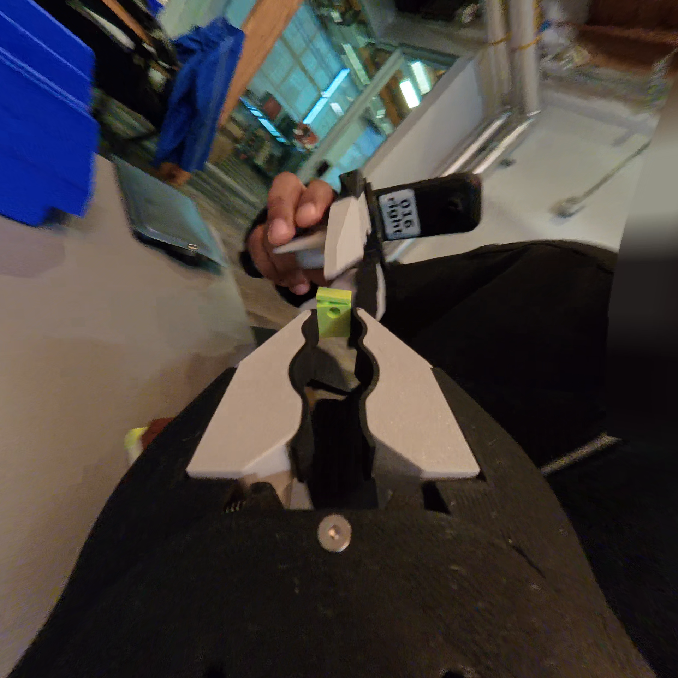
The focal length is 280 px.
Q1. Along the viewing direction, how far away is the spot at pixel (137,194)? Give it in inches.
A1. Approximately 14.0 inches.

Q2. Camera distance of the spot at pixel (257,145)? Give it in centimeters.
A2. Looks like 488.5 centimeters.

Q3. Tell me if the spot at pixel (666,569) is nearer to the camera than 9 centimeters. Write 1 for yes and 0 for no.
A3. 0

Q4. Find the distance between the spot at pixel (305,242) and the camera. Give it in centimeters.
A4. Looks like 16.0 centimeters.

